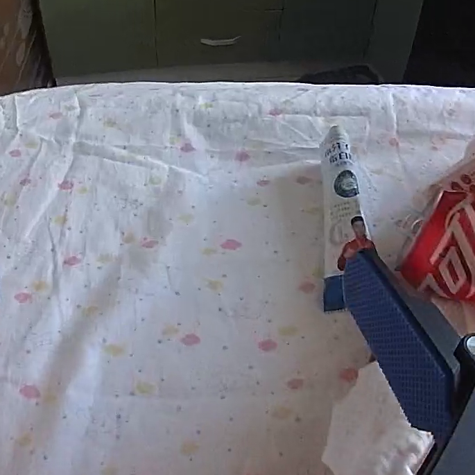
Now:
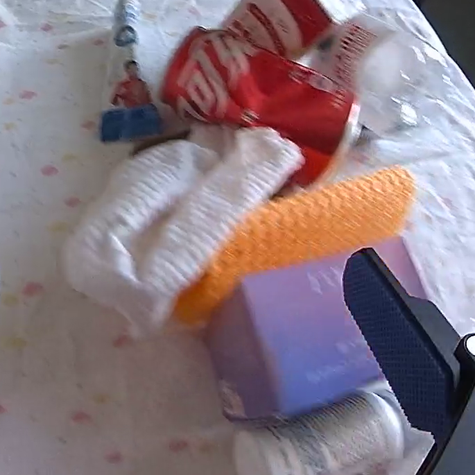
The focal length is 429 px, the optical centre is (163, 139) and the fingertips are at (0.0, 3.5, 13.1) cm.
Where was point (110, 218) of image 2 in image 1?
[402, 447]
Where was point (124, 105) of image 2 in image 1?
[352, 269]
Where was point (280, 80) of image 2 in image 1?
out of view
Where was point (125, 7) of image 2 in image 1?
[340, 145]
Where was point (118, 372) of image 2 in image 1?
out of view
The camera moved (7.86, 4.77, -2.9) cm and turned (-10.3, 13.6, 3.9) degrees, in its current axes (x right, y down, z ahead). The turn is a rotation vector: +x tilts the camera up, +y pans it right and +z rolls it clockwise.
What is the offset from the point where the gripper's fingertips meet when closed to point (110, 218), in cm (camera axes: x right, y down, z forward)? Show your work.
Match in image 1: (402, 447)
Lens distortion: too large to triangulate
Estimated depth ≈ 16.3 cm
Right of the camera = (x - centre x) · depth / focal length = (110 - 163) · 16.3 / 429 = -2.0 cm
Down from the camera = (y - centre y) · depth / focal length = (218 - 139) · 16.3 / 429 = 3.0 cm
Offset = (right, down, depth) - fingertips = (-2.0, 3.0, 16.3) - (0.0, 3.5, 13.1) = (-2.0, -0.5, 3.2) cm
Between the fingers? no
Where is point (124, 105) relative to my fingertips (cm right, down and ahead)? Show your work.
Match in image 1: (352, 269)
Lens distortion: too large to triangulate
Estimated depth ≈ 27.1 cm
Right of the camera = (x - centre x) · depth / focal length = (124 - 163) · 27.1 / 429 = -2.5 cm
Down from the camera = (y - centre y) · depth / focal length = (105 - 139) · 27.1 / 429 = -2.1 cm
Offset = (right, down, depth) - fingertips = (-2.5, -2.1, 27.1) - (0.0, 3.5, 13.1) = (-2.5, -5.6, 14.0) cm
Between the fingers? no
